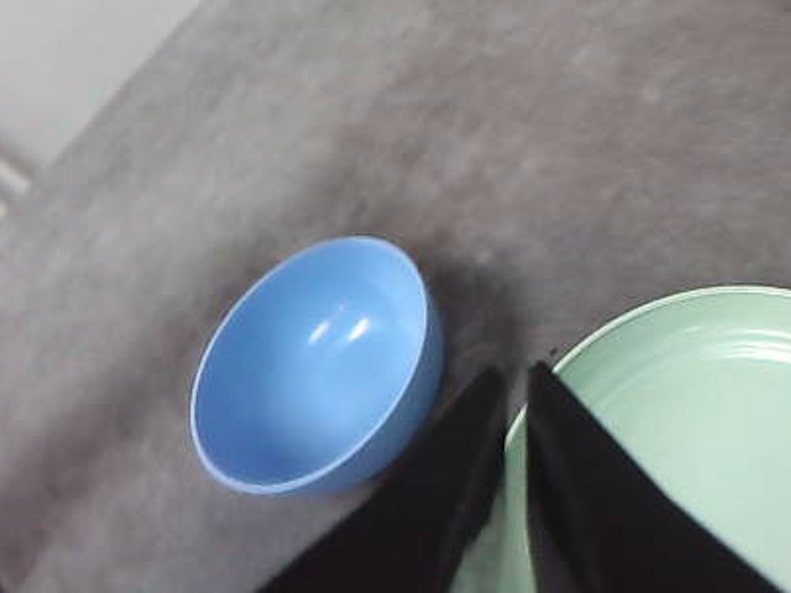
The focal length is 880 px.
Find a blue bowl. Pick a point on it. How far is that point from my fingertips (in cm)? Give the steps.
Where the fingertips would meet: at (519, 394), depth: about 12.3 cm
Blue bowl: at (315, 389), depth: about 48.6 cm
Ahead = object depth - fingertip depth = 48.6 - 12.3 = 36.3 cm
Right of the fingertips: about -10.9 cm
Down from the fingertips: about 8.4 cm
Straight-line distance = sqrt(ahead^2 + right^2 + down^2) = sqrt(36.3^2 + (-10.9)^2 + 8.4^2) = 38.8 cm
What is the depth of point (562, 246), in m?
0.47
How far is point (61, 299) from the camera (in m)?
0.65
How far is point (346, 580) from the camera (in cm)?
7.3
